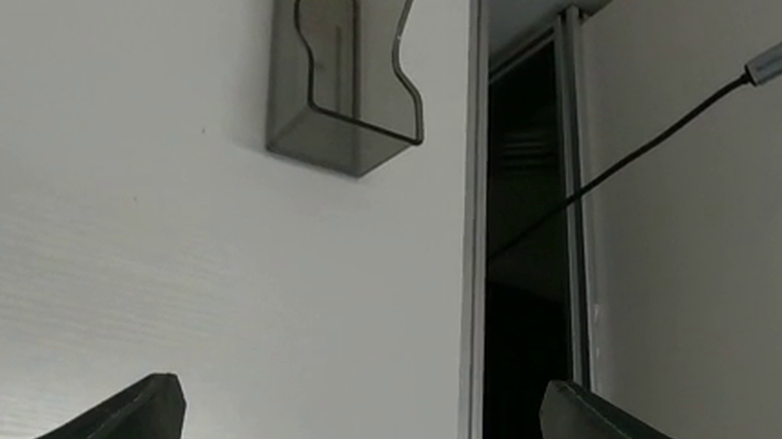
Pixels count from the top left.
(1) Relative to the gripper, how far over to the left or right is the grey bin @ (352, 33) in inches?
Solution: 0.2in left
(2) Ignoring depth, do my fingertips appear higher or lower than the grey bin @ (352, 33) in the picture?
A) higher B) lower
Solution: B
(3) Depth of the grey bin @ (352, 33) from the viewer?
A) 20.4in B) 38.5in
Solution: A
